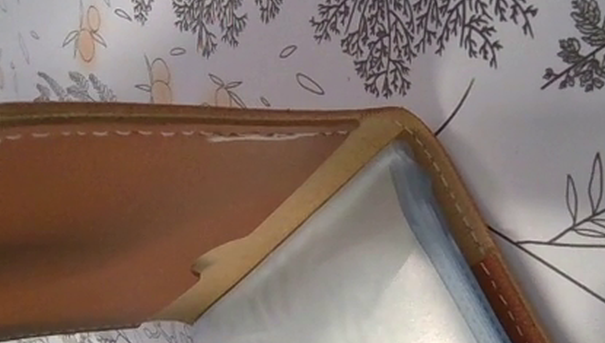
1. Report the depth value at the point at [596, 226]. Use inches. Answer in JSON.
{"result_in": 3.7}
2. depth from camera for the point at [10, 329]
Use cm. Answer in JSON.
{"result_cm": 14.5}
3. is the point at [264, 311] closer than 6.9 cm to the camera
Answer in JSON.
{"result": false}
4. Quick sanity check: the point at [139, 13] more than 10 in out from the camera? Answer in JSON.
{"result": false}
